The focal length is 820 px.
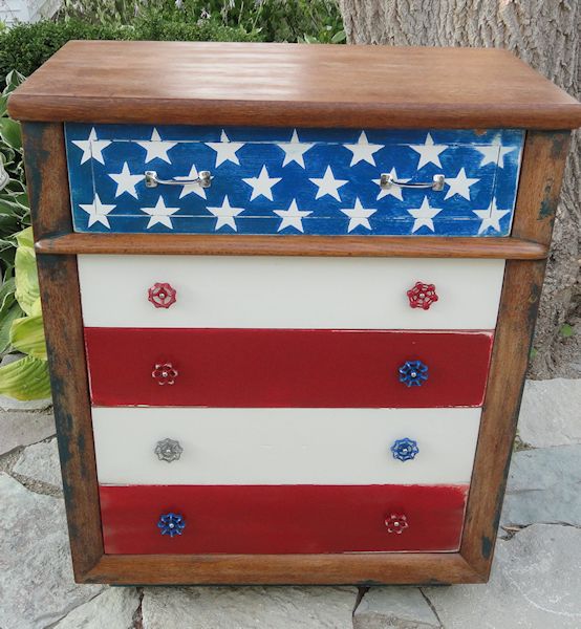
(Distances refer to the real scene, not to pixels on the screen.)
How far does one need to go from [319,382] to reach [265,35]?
11.4ft

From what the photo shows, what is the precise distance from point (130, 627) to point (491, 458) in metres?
0.91

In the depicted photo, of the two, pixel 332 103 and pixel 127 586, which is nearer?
pixel 332 103

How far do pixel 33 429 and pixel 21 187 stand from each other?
3.52 feet

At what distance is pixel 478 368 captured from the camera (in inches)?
67.5

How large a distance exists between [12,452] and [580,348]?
6.55 ft

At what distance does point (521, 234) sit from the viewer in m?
1.57

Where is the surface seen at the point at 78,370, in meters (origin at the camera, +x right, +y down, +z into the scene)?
(-0.43, 0.11, 1.67)

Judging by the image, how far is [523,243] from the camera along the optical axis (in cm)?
157

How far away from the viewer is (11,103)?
4.61 ft

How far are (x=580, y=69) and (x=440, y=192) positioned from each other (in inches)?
56.8

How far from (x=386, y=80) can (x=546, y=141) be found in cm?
34

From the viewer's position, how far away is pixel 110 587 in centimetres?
202

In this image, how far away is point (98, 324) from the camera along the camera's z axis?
164 centimetres

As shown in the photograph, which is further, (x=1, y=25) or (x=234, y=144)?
(x=1, y=25)

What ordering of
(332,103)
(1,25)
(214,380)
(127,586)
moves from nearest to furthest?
(332,103)
(214,380)
(127,586)
(1,25)

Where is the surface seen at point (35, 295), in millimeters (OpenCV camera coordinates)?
(-826, -63, 2660)

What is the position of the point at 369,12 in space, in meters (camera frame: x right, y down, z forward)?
(0.26, -1.00, 2.72)

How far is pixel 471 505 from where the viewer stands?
185cm

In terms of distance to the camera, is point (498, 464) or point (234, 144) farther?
point (498, 464)

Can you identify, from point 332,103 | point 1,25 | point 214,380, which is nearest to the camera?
point 332,103

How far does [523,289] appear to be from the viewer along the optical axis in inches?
64.0

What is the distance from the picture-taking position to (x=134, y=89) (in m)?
1.48
